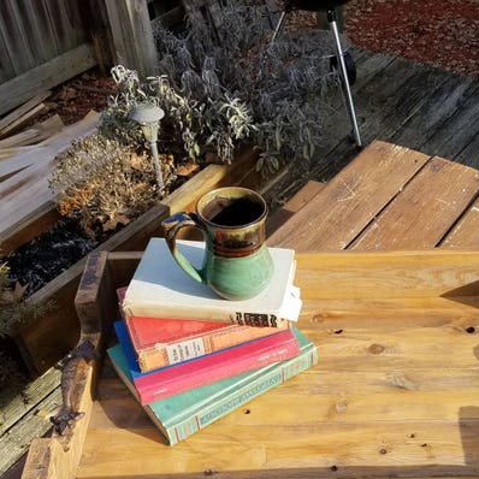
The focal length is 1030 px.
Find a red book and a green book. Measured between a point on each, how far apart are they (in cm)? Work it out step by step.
Red book: at (206, 365), depth ~ 112.5 cm
Green book: at (213, 394), depth ~ 112.4 cm
Difference in the image plane ~ 3.3 cm
Depth difference = 112.5 - 112.4 = 0.1 cm
Distance = sqrt(difference in the image plane**2 + depth difference**2) = sqrt(3.3**2 + 0.1**2) = 3.3 cm
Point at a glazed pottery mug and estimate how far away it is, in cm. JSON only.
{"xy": [226, 242], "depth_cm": 106.1}
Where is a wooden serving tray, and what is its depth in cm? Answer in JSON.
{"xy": [364, 425], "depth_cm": 114.8}
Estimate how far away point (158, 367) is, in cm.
112.0
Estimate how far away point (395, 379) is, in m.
1.20
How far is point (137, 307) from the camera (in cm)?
109.4
